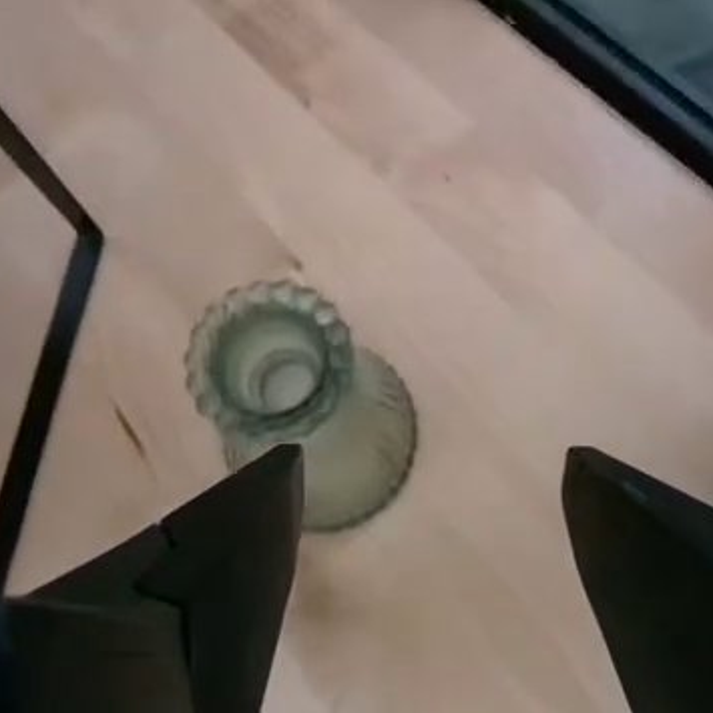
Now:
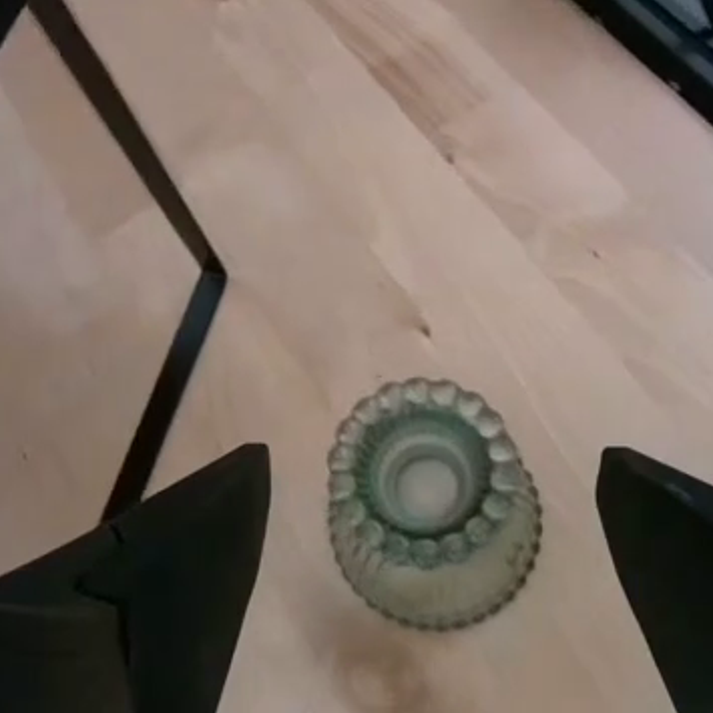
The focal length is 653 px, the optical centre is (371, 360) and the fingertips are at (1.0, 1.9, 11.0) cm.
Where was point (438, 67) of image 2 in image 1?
[288, 17]
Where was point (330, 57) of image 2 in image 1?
[183, 15]
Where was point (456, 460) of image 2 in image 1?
[310, 358]
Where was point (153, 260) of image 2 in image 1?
[28, 229]
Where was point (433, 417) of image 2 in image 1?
[278, 315]
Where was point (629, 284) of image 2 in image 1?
[479, 202]
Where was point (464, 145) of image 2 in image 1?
[318, 89]
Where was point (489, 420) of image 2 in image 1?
[322, 307]
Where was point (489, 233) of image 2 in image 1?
[347, 169]
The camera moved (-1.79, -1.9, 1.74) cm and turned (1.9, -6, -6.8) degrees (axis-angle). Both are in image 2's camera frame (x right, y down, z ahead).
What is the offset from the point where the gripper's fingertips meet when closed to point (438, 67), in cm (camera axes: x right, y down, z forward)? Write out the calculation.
In image 1: (288, 17)
Lens distortion: small
Without the rotation = (288, 17) rotated by (-1.9, 6, 6.8) degrees = (396, 42)
Parallax in x = 396 − 438 = -42 px
Pixels from centre = 396 − 371 = 25 px
Depth = (focal length × move right − pixels from centre × move ahead) / parallax = (653 × (-1.79) − 25 × 1.74) / (-42) = (-1168.87 − 43.5) / (-42) = -1212.37 / (-42) = 28.9 cm
Right of the camera = (x − centre x) × depth / focal length = (438 − 371) × 28.9 / 653 = 3.0 cm
Down from the camera = (y − centre y) × depth / focal length = (67 − 360) × 28.9 / 653 = -13.0 cm
From the fingertips = (right, down, depth) − fingertips = (3.0, -13.0, 28.9) − (1.0, 1.9, 11.0) = (2.0, -14.9, 17.9) cm
Between the fingers? no
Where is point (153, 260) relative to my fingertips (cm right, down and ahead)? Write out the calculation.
In image 1: (28, 229)
Lens distortion: small
Without the rotation = (28, 229) rotated by (-1.9, 6, 6.8) degrees = (128, 223)
Parallax in y = 223 − 260 = -37 px
Pixels from centre = 223 − 360 = -137 px
Depth = (focal length × move down − pixels from centre × move ahead) / parallax = (653 × (-1.9) − (-137) × 1.74) / (-37) = (-1240.7 − (-238.38)) / (-37) = -1002.32 / (-37) = 27.1 cm
Right of the camera = (x − centre x) × depth / focal length = (153 − 371) × 27.1 / 653 = -9.0 cm
Down from the camera = (y − centre y) × depth / focal length = (260 − 360) × 27.1 / 653 = -4.2 cm
From the fingertips = (right, down, depth) − fingertips = (-9.0, -4.2, 27.1) − (1.0, 1.9, 11.0) = (-10.0, -6.1, 16.1) cm
Between the fingers? no
